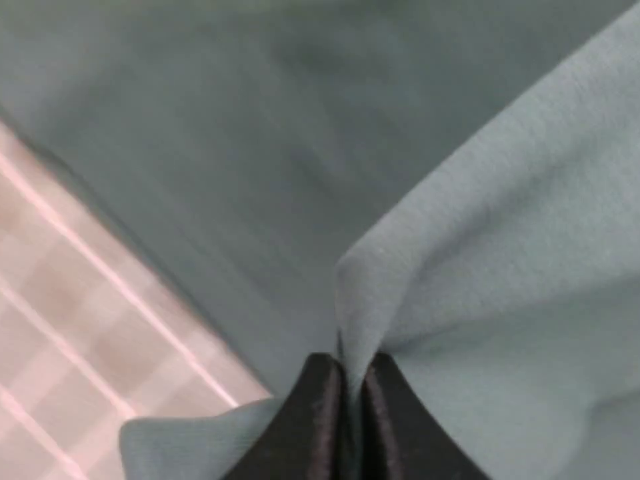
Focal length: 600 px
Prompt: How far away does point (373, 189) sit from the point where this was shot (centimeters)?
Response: 22.5

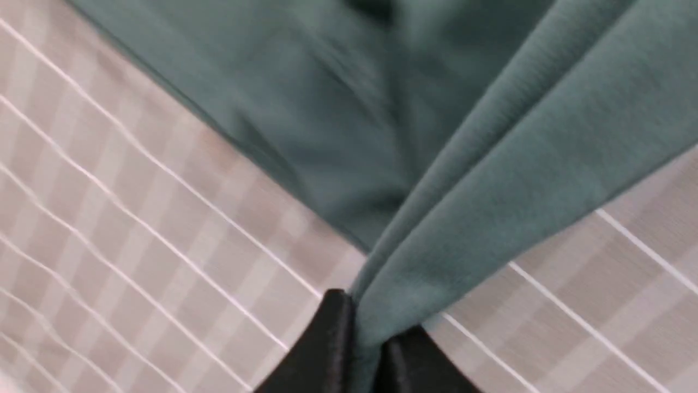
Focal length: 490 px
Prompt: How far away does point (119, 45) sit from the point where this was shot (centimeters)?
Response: 28.5

